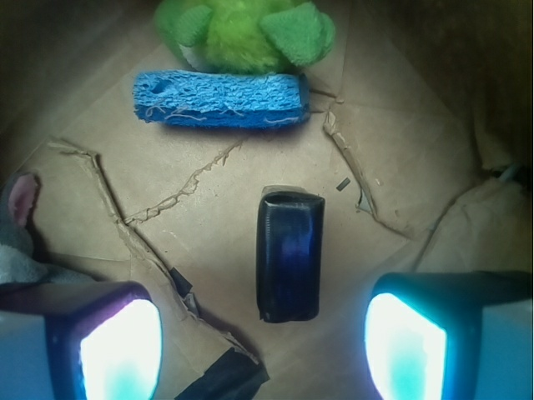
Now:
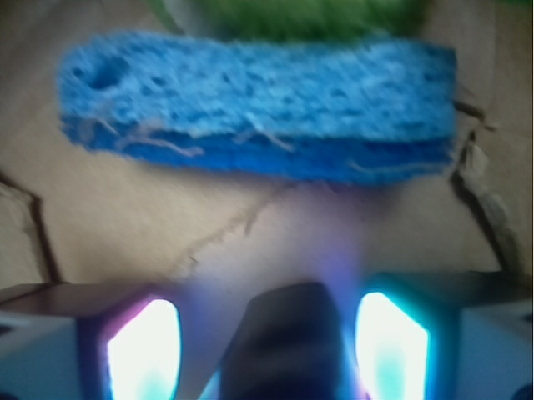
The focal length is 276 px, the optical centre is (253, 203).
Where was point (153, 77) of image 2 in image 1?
[183, 88]
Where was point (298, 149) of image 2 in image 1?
[245, 115]
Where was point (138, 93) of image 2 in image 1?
[176, 95]
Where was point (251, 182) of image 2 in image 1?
[224, 137]
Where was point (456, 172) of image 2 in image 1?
[323, 124]
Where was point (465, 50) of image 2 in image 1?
[327, 64]
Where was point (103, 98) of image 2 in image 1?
[158, 97]
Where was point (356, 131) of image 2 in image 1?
[266, 107]
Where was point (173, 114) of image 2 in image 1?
[193, 103]
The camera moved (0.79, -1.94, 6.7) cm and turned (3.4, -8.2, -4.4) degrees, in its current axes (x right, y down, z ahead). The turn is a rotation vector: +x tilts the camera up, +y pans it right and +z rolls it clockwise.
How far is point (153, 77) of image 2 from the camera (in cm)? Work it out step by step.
In image 1: (183, 88)
Lens distortion: small
With the camera's turn undone = (183, 88) rotated by (-3.4, 8.2, 4.4) degrees = (233, 106)
Shift in x = 233 - 153 = 80 px
Pixels from centre = 233 - 253 = -20 px
Depth = (focal length × move right - pixels from centre × move ahead) / shift = (276 × 0.79 - (-20) × 6.7) / 80 = (218.04 - (-134)) / 80 = 352.04 / 80 = 4.4 cm
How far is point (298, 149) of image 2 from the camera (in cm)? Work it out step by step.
In image 1: (245, 115)
Lens distortion: small
With the camera's turn undone = (245, 115) rotated by (-3.4, 8.2, 4.4) degrees = (291, 133)
Shift in y = 133 - 149 = -16 px
Pixels from centre = 133 - 203 = -70 px
Depth = (focal length × move down - pixels from centre × move ahead) / shift = (276 × (-1.94) - (-70) × 6.7) / (-16) = (-535.44 - (-469)) / (-16) = -66.44 / (-16) = 4.2 cm
